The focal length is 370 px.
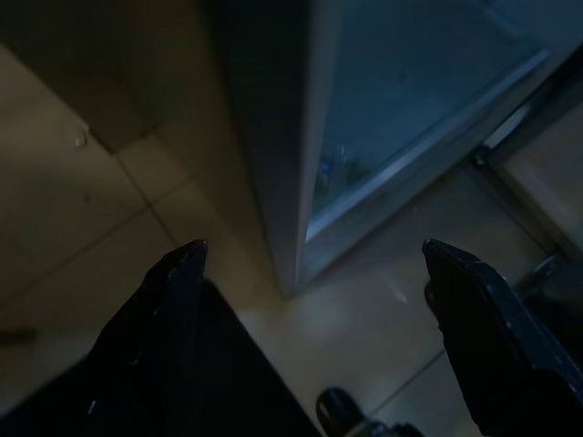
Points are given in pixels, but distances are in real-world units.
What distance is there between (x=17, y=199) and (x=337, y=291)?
2.404 feet

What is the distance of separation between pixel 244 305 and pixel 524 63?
0.590 m

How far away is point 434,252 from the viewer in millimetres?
100

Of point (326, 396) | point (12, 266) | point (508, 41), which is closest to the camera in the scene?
point (508, 41)

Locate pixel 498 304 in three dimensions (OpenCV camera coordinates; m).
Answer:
(0.042, 0.017, 0.073)

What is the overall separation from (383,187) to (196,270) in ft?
1.244

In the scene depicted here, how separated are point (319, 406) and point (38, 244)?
2.263ft

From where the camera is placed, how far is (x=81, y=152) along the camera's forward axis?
0.811 m

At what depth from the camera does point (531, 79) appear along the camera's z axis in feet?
1.779

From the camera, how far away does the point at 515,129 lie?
64.4 centimetres

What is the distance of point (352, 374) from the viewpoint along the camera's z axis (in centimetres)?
65.4

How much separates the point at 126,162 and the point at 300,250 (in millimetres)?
594

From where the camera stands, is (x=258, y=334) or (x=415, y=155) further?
(x=258, y=334)

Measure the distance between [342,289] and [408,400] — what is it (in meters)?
0.225

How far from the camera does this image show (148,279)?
8.3 centimetres

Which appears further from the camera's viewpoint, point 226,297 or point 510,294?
point 226,297

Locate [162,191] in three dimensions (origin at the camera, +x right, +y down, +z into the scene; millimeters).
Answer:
(-280, -58, 786)

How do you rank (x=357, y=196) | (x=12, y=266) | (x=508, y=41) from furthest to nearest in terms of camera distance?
(x=12, y=266), (x=508, y=41), (x=357, y=196)

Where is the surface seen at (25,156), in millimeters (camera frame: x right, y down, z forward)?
(-603, -141, 812)

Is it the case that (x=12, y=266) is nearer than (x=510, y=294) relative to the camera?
No

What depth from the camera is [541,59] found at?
0.498m

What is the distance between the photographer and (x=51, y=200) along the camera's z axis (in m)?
0.800

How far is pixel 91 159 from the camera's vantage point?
80.8cm
